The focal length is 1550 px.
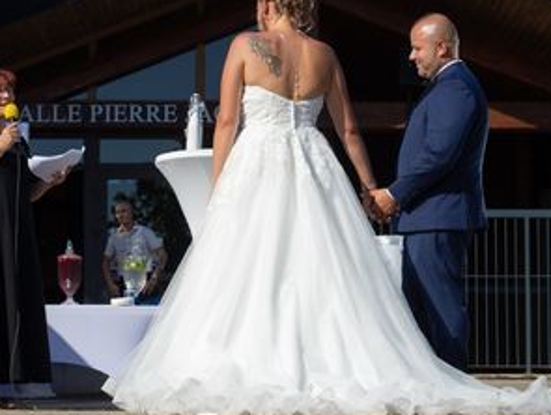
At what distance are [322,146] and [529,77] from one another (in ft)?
36.4

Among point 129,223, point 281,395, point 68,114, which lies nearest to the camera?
point 281,395

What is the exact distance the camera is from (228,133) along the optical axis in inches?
293

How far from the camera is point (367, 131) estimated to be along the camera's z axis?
720 inches

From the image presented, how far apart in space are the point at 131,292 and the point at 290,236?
3.97 metres

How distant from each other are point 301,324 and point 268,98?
113cm

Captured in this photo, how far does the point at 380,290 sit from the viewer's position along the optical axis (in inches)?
282

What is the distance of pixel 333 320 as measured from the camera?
6964 millimetres

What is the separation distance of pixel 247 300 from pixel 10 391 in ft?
17.0

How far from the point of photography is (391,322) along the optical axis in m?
7.07

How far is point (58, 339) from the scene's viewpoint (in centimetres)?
1107

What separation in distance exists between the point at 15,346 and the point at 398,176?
7.19 feet

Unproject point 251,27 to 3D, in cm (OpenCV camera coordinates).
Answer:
(-29, -212, 1831)

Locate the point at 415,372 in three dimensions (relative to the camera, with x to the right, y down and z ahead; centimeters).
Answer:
(62, 73, 684)

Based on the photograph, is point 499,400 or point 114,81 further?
point 114,81

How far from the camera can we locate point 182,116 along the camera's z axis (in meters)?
17.8

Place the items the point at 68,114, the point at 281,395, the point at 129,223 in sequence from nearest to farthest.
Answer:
1. the point at 281,395
2. the point at 129,223
3. the point at 68,114

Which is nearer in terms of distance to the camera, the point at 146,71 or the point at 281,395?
the point at 281,395

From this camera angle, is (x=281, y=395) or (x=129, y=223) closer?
(x=281, y=395)

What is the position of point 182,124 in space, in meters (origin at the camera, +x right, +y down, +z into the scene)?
(-1.07, -0.95, 17.80)

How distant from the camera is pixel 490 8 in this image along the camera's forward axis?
17.1 meters

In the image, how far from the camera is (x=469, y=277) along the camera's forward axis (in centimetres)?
1930

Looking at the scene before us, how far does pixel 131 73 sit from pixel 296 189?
1100 cm
